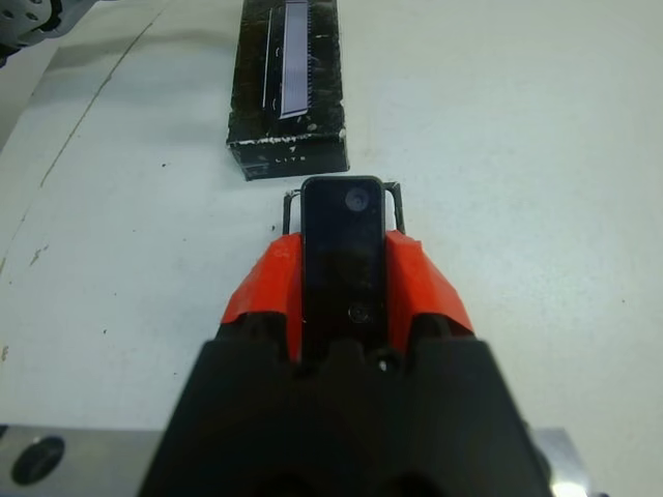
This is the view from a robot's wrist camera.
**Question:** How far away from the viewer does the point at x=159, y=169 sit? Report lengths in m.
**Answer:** Looks like 0.168 metres.

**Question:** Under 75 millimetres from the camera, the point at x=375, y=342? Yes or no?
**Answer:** No

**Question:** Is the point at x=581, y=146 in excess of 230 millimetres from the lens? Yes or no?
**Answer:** No

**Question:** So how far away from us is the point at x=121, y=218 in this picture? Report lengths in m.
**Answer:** Maybe 0.158 metres.

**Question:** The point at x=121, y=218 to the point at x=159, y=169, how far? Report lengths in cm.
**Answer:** Looks like 3.3 centimetres.

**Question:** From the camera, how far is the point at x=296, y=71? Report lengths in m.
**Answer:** 0.152 metres from the camera.

